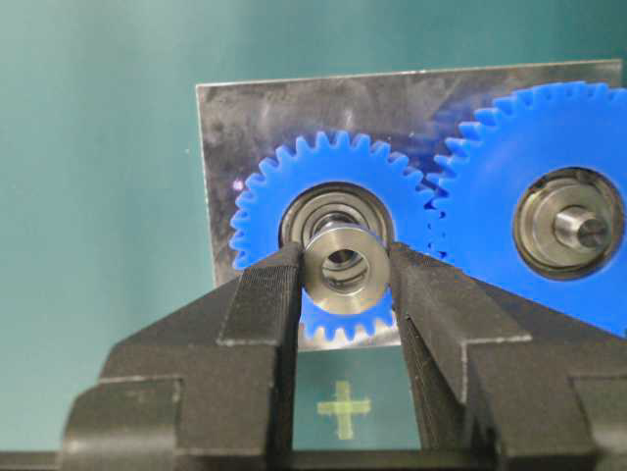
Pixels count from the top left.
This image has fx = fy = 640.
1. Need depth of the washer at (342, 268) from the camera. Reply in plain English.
Estimated at 0.169 meters.
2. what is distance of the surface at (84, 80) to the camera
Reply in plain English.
The camera is 0.242 meters from the surface at (84, 80).
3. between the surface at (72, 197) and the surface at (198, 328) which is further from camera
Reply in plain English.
The surface at (72, 197) is more distant.
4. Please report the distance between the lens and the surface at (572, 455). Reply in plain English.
Maybe 0.077 meters.
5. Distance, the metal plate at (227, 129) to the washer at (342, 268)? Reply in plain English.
Around 0.079 meters.
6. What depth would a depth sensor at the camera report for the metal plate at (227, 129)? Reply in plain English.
0.221 meters, roughly.
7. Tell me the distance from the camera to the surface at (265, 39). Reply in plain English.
The depth is 0.240 meters.
